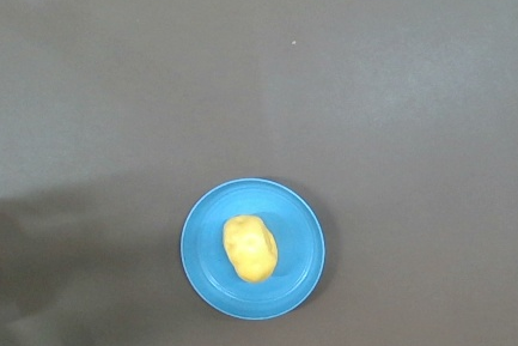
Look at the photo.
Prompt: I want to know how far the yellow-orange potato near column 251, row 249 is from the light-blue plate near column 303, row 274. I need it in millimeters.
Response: 90 mm

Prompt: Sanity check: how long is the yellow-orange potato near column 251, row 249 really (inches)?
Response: 3.5 in

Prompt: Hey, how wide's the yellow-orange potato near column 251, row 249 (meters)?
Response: 0.062 m

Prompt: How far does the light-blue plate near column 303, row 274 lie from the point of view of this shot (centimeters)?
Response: 64.0 cm

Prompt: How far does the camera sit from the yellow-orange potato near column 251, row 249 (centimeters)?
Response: 58.7 cm

